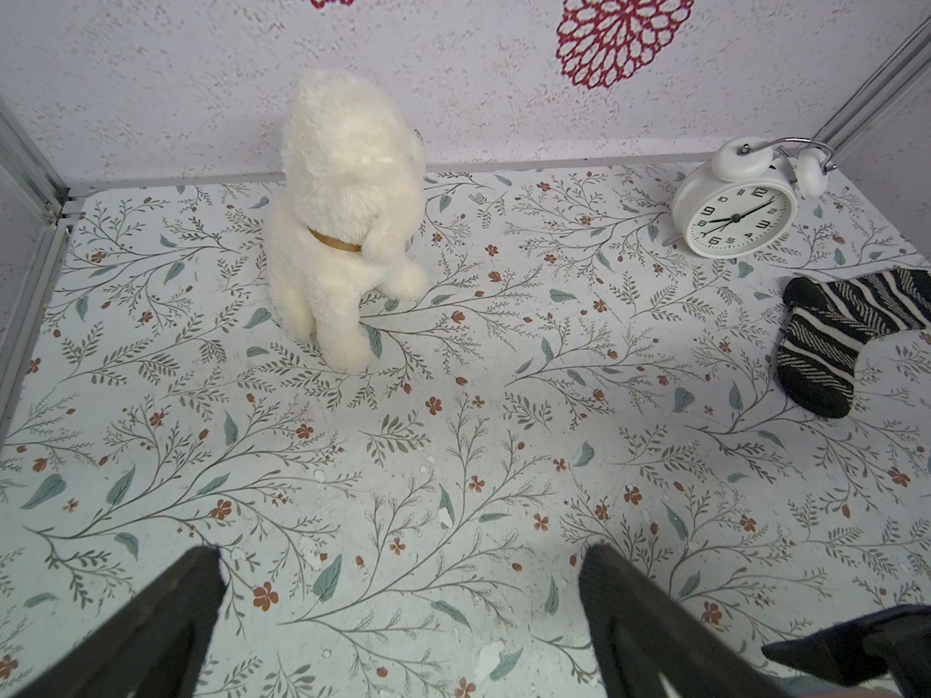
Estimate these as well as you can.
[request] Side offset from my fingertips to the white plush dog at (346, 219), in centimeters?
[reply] Left 4.5 centimeters.
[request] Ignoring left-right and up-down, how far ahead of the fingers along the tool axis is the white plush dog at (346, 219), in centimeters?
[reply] 22.1 centimeters.
